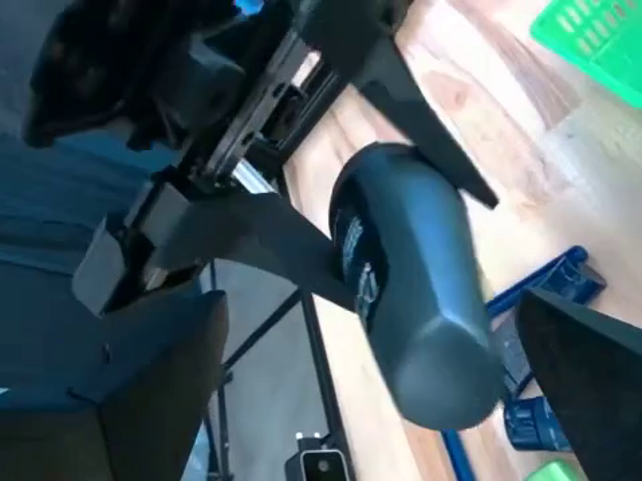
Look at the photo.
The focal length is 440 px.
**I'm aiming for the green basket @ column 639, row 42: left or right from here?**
right

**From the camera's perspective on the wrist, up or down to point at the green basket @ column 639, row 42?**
up

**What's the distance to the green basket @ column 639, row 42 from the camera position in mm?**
~288 millimeters

